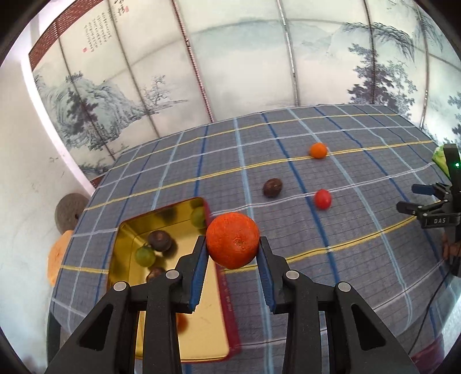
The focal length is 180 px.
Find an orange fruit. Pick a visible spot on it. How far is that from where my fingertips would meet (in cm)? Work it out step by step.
Where the fingertips would meet: at (230, 240), depth ≈ 13.1 cm
Orange fruit: at (232, 234), depth ≈ 10.4 cm
Ahead = object depth - fingertip depth = 10.4 - 13.1 = -2.7 cm
Right of the fingertips ≈ 0.1 cm
Down from the fingertips ≈ -1.1 cm
Distance = sqrt(ahead^2 + right^2 + down^2) = sqrt((-2.7)^2 + 0.1^2 + (-1.1)^2) = 2.9 cm
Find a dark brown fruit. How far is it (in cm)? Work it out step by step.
Pixel: (272, 187)
Edges: (263, 187), (282, 187)
Span in the image = 282 - 263 = 19 px
Real span ≈ 3.3 cm
Depth = focal length * real span / span in the image = 180 * 3.3 / 19 = 31.3 cm
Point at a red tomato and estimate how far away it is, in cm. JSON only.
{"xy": [322, 198], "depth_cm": 24.9}
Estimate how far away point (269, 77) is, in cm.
76.0
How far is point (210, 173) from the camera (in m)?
0.40
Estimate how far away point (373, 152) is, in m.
0.32
